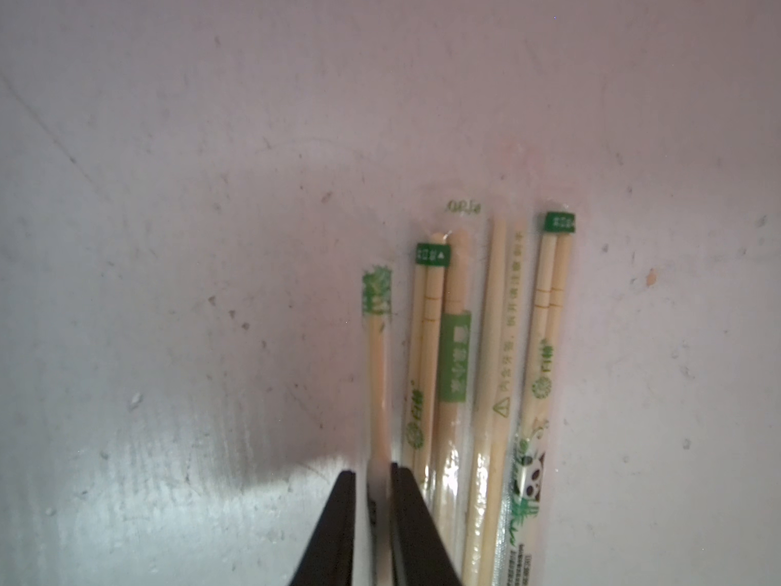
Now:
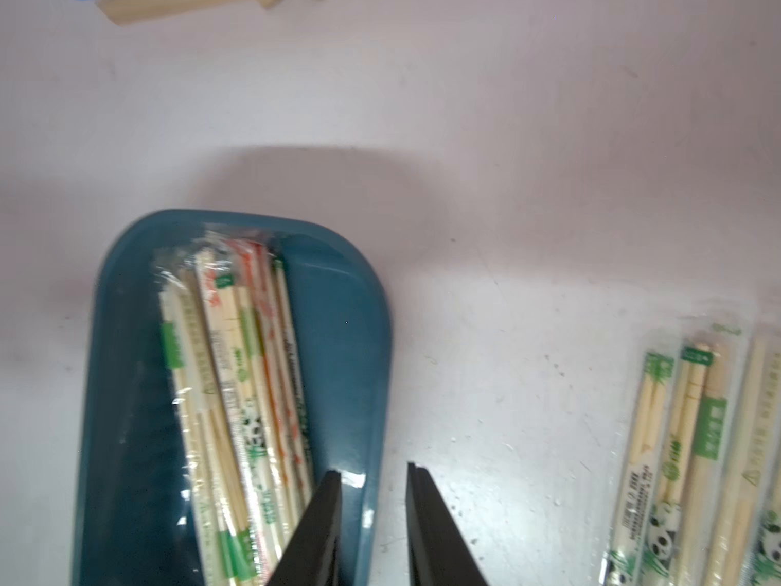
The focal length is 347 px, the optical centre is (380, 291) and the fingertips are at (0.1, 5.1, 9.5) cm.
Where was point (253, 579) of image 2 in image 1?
out of view
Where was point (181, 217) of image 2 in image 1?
out of view
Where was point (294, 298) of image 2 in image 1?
out of view
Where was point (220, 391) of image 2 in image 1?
out of view
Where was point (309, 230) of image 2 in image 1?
out of view
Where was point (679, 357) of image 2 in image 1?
[410, 260]
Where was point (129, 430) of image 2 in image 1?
out of view
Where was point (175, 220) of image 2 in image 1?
out of view
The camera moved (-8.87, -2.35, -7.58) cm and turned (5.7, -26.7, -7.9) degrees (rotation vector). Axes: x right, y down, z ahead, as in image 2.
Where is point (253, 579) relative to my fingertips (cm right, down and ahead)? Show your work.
Same point in image 1: out of view, so can't triangulate
Depth ≈ 20.0 cm
Right of the camera ≈ -7.3 cm
Down from the camera ≈ 15.5 cm
Offset = (right, down, depth) − fingertips = (-7.3, 15.5, 20.0) − (0.1, 5.1, 9.5) = (-7.4, 10.4, 10.5) cm
Would the fingertips close on that exact spot? no
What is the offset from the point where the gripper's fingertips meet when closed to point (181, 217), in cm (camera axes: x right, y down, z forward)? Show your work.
Same point in image 1: out of view, so can't triangulate
Depth ≈ 17.8 cm
Right of the camera ≈ -10.2 cm
Down from the camera ≈ -3.5 cm
Offset = (right, down, depth) − fingertips = (-10.2, -3.5, 17.8) − (0.1, 5.1, 9.5) = (-10.3, -8.6, 8.3) cm
Would the fingertips close on that exact spot? no
